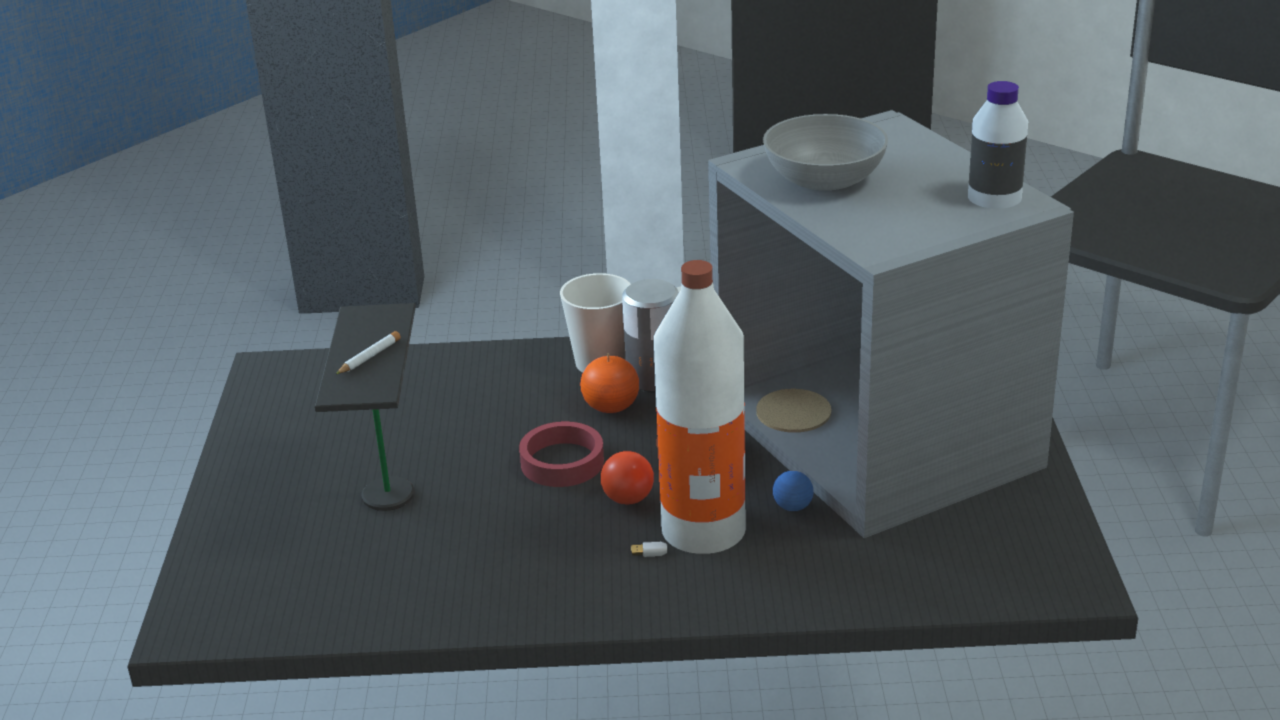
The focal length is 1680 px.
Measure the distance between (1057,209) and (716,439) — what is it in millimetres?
411

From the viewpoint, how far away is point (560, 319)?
3541 millimetres

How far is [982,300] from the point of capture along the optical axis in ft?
5.461

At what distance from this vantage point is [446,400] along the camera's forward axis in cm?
199.8

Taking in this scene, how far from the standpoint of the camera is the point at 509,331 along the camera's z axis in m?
3.507

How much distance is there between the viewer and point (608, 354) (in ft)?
6.339

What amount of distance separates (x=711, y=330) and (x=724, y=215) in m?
0.262

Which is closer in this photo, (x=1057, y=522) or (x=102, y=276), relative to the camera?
(x=1057, y=522)

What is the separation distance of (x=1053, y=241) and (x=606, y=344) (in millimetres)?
567

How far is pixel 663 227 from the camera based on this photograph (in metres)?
3.390

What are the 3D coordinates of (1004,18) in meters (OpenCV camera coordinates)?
(0.894, -0.838, 4.118)

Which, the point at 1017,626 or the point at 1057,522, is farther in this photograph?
the point at 1057,522

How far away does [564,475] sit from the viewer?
183.1 centimetres

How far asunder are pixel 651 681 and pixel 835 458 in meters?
0.864

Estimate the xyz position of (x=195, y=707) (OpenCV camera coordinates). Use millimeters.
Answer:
(-682, 533, 2574)

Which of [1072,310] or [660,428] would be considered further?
[1072,310]

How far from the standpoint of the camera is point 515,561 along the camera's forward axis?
173.0 cm

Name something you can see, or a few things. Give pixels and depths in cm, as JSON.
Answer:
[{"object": "cup", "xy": [595, 316], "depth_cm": 197.5}, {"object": "ball", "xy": [627, 477], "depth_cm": 177.1}]
